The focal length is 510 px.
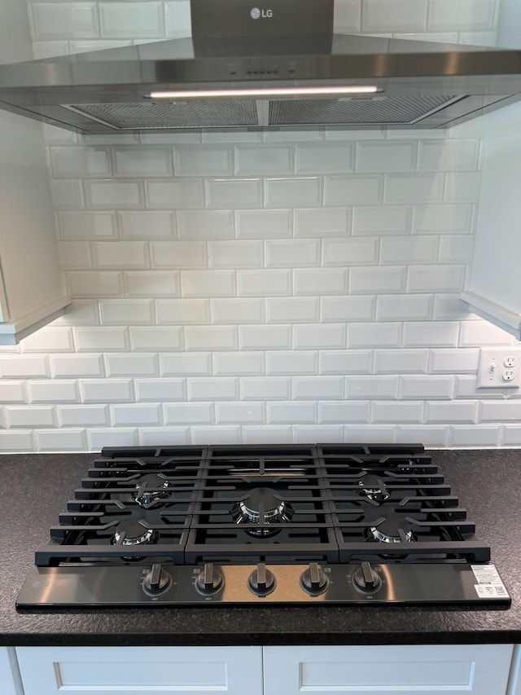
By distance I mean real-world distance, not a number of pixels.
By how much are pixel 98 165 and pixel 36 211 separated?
0.21m

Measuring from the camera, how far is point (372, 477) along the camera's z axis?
1.31m

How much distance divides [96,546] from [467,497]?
0.91m

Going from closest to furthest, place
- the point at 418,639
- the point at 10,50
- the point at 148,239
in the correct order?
the point at 418,639, the point at 10,50, the point at 148,239

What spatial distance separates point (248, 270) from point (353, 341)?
0.36 meters

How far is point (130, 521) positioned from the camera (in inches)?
45.7

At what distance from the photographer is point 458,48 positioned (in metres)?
0.82

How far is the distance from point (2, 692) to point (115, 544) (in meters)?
0.32

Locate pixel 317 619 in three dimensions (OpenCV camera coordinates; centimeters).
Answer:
(11, 50, 94)

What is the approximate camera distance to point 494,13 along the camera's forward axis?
1.22 metres

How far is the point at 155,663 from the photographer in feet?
3.14

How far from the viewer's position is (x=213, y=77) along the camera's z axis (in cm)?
80

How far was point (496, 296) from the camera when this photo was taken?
1.23m

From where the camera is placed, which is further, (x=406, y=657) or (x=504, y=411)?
(x=504, y=411)

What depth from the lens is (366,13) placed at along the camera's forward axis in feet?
4.01

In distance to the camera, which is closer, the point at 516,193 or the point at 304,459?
the point at 516,193

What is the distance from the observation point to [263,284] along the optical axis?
1415 millimetres

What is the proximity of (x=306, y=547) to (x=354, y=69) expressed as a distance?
0.89m

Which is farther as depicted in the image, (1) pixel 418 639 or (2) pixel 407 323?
(2) pixel 407 323

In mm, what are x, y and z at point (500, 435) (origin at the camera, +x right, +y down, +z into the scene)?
(717, 263, 1525)

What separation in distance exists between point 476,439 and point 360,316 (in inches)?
20.6

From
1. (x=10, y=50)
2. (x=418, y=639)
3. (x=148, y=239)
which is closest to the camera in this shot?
(x=418, y=639)

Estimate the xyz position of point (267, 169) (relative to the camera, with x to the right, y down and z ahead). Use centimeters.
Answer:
(2, -47, 133)
